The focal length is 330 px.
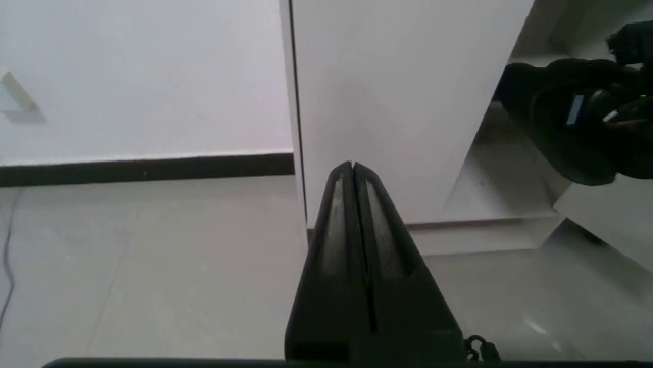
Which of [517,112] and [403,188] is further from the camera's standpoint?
[403,188]

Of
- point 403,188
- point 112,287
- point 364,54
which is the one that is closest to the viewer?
point 364,54

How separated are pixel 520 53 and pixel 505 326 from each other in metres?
0.41

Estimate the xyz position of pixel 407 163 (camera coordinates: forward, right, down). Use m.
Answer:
(0.394, 0.099, -0.030)

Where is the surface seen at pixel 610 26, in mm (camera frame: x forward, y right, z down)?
(398, 349, -198)

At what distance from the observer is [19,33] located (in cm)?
45.7

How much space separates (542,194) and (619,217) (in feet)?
0.32

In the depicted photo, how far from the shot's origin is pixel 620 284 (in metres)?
0.56

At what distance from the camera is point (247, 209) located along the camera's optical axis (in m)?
0.62

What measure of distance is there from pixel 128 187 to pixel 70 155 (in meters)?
0.11

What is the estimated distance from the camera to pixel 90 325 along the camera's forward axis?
504 mm

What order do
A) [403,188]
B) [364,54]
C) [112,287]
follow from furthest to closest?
[112,287]
[403,188]
[364,54]

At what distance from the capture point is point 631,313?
52.7cm

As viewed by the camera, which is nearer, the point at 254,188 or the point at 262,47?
the point at 262,47

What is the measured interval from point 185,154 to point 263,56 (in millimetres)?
248

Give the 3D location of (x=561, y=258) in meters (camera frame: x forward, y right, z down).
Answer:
(0.583, 0.424, 0.124)

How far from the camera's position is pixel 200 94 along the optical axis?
53.8 cm

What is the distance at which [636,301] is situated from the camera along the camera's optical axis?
538 mm

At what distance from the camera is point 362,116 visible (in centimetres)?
33.9

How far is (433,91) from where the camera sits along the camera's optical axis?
0.32m

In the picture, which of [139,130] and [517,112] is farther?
[139,130]

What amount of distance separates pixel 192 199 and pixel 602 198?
649 mm

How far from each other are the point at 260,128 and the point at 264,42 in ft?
0.50
